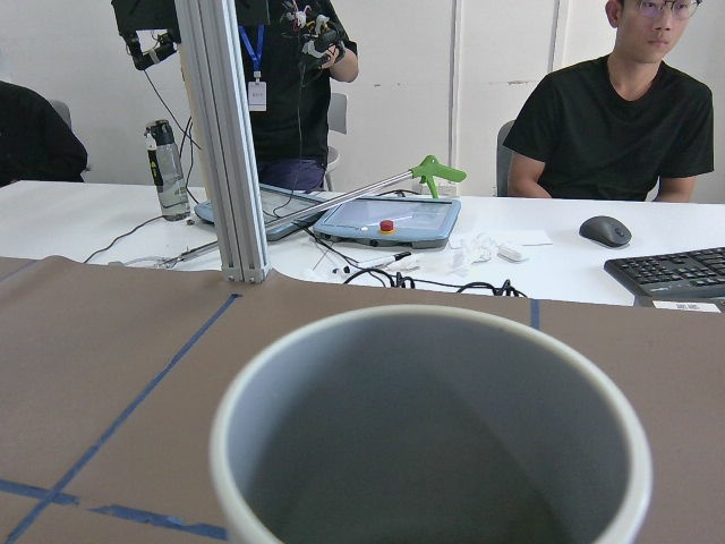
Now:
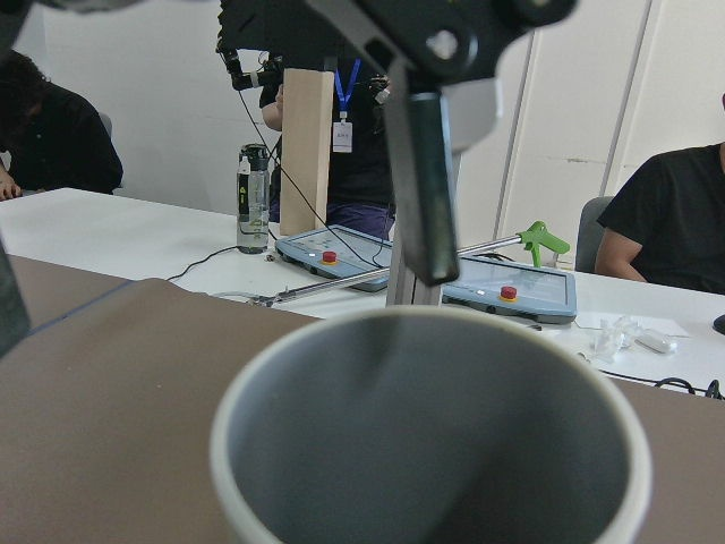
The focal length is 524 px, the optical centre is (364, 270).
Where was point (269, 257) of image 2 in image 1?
[188, 222]
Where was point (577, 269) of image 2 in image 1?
[497, 192]
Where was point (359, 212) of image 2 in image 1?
[287, 167]
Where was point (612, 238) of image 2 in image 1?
[517, 159]
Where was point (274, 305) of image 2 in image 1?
[177, 264]
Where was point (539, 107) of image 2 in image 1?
[473, 33]
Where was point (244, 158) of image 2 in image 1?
[148, 135]
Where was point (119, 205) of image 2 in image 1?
[67, 191]
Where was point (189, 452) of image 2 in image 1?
[39, 382]
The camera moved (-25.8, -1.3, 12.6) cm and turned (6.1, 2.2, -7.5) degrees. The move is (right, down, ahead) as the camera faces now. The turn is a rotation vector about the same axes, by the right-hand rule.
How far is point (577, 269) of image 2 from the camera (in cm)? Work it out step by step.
Match in image 1: (497, 192)
Lens distortion: small
Corrected for the turn = (497, 192) rotated by (-6.1, -2.2, 7.5) degrees = (480, 265)
Parallax in x = 480 - 577 = -97 px
Pixels from centre = 480 - 364 = 116 px
Depth = (focal length * move right - pixels from centre * move ahead) / parallax = (524 * (-25.8) - 116 * 12.6) / (-97) = (-13519.2 - 1461.6) / (-97) = -14980.8 / (-97) = 154.4 cm
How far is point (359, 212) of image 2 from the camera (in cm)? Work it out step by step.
Match in image 1: (287, 167)
Lens distortion: small
Corrected for the turn = (287, 167) rotated by (-6.1, -2.2, 7.5) degrees = (278, 213)
Parallax in x = 278 - 359 = -81 px
Pixels from centre = 278 - 364 = -86 px
Depth = (focal length * move right - pixels from centre * move ahead) / parallax = (524 * (-25.8) - (-86) * 12.6) / (-81) = (-13519.2 - (-1083.6)) / (-81) = -12435.6 / (-81) = 153.5 cm
